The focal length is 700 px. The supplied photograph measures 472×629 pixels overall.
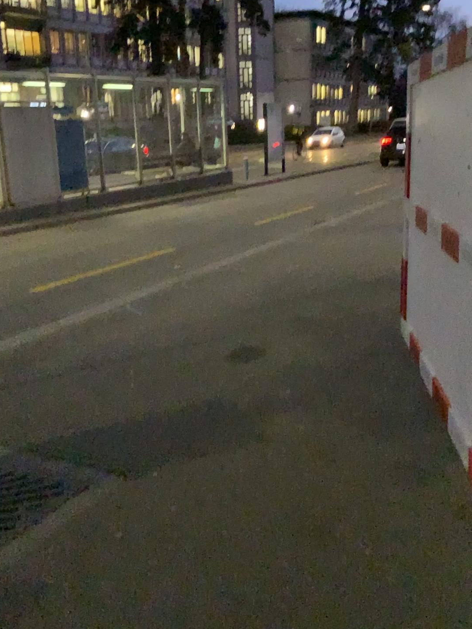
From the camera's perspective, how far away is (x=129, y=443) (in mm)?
3960

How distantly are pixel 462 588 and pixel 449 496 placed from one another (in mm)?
664

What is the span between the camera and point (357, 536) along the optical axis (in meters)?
2.97

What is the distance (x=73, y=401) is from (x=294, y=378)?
4.85ft

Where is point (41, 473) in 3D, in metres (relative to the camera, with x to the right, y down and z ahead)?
(-1.01, 0.82, 3.68)

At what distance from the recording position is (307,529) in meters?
3.04

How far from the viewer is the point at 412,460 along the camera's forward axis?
3.60 meters

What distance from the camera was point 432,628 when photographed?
242 centimetres

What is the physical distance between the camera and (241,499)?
3312 mm

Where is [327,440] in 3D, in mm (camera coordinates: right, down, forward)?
(503, 693, 3871)

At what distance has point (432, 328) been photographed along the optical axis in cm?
427

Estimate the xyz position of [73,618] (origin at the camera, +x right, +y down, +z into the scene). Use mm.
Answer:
(-582, 1091, 2573)

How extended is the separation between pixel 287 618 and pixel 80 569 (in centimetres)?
88

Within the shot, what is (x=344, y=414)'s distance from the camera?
4212 mm

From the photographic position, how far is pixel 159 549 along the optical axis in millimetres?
2962
